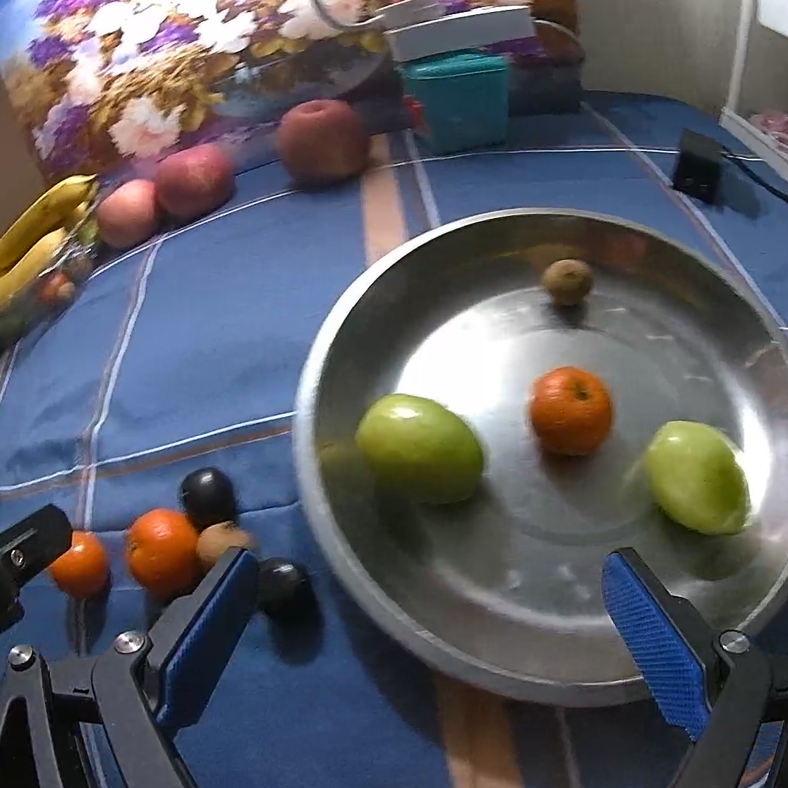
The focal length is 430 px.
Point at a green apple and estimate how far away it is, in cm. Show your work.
Position in the image: (420, 450)
Edges: (360, 420), (480, 477)
Size in the image = √((480 - 360)² + (477 - 420)²) = 133 px
True size ≈ 5.0 cm
Distance = focal length · true size / size in the image = 430 · 5.0 / 133 = 16.2 cm
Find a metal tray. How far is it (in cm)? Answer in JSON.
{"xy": [486, 587], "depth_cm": 16.0}
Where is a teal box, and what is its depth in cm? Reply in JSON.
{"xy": [458, 90], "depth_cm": 26.0}
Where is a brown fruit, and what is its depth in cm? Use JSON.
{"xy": [568, 278], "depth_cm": 20.1}
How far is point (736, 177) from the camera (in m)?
0.278
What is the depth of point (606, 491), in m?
0.172
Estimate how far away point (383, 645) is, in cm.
15.4
